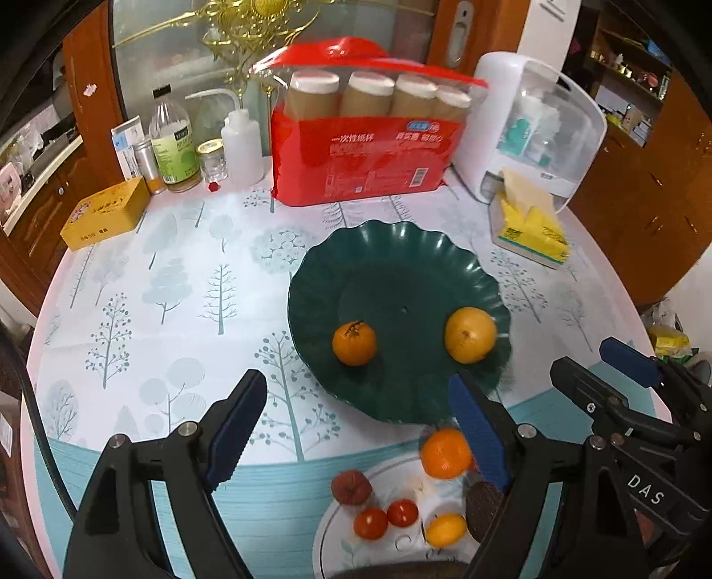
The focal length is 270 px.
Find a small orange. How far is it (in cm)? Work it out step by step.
Location: (354, 344)
Endpoints: (354, 321), (354, 367)
Span in pixels = 367 − 321 = 46 px
Real span ≈ 4.0 cm
Distance = focal length × real span ÷ span in pixels = 270 × 4.0 ÷ 46 = 23.5 cm
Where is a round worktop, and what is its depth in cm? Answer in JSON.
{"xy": [188, 285], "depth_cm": 28.3}
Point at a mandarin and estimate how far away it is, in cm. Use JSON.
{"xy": [445, 452], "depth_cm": 18.6}
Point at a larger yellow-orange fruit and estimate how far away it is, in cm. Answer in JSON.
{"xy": [471, 333], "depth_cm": 23.3}
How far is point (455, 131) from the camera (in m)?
0.319
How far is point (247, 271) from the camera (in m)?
0.303
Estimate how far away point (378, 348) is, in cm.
26.2
